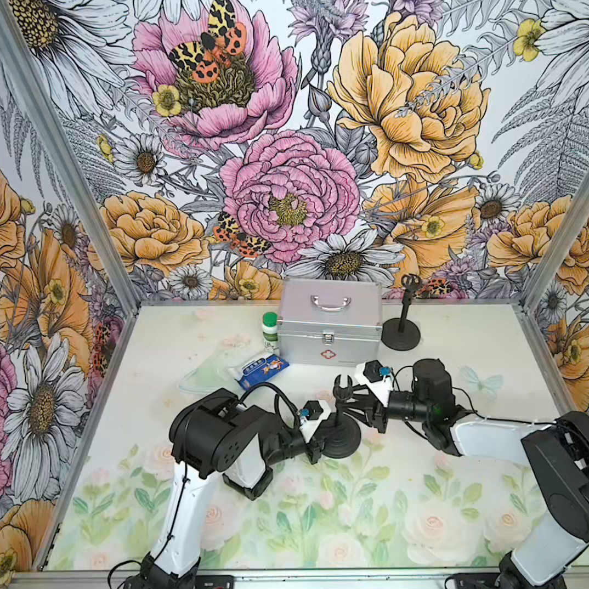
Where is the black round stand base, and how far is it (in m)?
(390, 333), 1.157 m
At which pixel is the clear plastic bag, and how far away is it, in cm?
(218, 373), 107.6 cm
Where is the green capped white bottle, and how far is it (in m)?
(268, 324), 1.056 m
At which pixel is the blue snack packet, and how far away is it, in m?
(258, 373), 1.051 m
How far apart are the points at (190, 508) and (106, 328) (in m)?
0.715
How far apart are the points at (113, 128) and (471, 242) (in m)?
0.899
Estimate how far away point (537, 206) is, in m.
1.035
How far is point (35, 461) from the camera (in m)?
0.845
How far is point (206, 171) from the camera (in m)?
0.962
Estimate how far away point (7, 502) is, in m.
0.766
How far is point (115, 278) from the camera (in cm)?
117.7
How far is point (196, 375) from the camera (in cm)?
107.6
